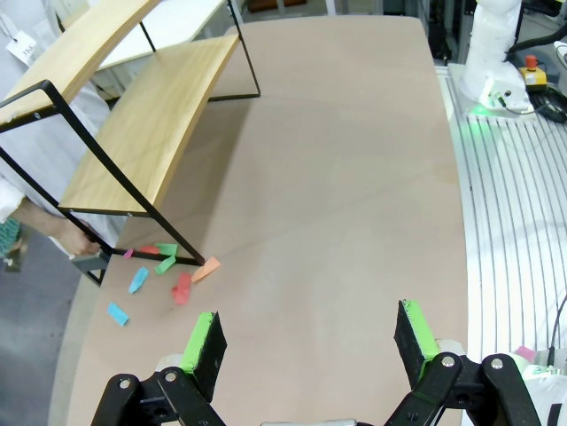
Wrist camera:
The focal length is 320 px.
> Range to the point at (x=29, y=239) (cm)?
The point at (x=29, y=239) sits about 186.7 cm away.
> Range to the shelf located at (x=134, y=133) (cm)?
The shelf located at (x=134, y=133) sits about 44.6 cm away.
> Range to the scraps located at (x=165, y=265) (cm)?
The scraps located at (x=165, y=265) sits about 50.3 cm away.
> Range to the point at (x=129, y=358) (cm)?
The point at (x=129, y=358) sits about 43.2 cm away.
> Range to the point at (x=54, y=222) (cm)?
The point at (x=54, y=222) sits about 59.4 cm away.
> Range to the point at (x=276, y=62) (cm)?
The point at (x=276, y=62) sits about 74.5 cm away.
